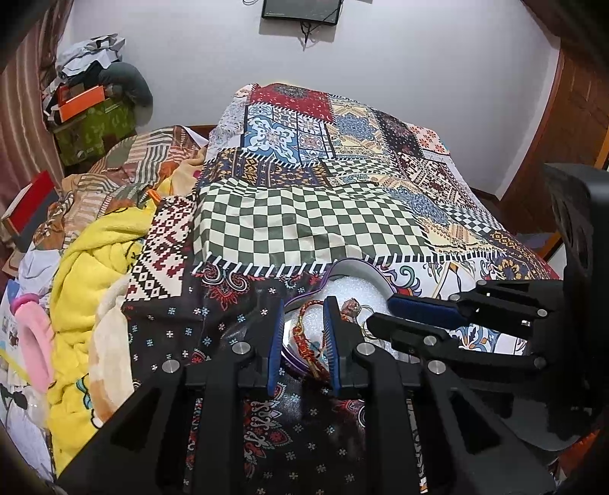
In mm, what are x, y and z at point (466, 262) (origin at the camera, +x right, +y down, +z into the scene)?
(189, 21, 228)

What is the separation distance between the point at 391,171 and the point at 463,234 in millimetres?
236

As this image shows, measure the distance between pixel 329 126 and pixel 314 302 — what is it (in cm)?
54.3

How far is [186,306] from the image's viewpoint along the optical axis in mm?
164

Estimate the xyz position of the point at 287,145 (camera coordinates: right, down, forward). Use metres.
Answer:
(-0.040, -0.221, 0.485)

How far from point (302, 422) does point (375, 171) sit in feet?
1.418

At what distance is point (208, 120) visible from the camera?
4.109 ft

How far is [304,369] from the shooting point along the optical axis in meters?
0.134

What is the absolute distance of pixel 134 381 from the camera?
0.138 metres

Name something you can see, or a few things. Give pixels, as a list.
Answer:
- yellow blanket [87,274]
- bracelet [304,331]

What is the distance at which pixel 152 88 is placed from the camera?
0.991 meters

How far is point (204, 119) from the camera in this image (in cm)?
124.4

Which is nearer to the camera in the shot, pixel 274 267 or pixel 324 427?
pixel 324 427

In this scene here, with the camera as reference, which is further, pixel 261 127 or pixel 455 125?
pixel 455 125

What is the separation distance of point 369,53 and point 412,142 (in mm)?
865

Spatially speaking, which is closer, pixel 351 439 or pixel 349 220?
pixel 351 439

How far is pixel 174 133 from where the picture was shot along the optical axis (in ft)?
2.351

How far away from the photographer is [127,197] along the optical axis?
1.622 ft
